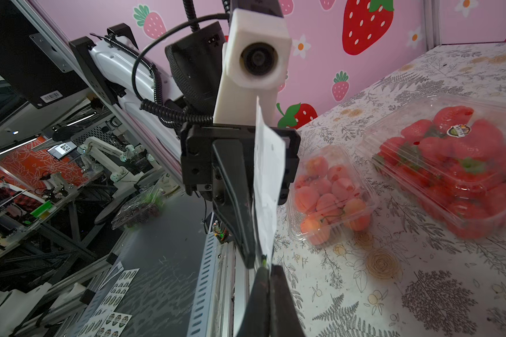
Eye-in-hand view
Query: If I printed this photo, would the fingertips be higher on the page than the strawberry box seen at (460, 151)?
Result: no
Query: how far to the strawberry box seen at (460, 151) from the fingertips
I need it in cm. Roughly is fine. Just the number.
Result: 29
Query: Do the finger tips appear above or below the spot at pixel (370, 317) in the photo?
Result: above
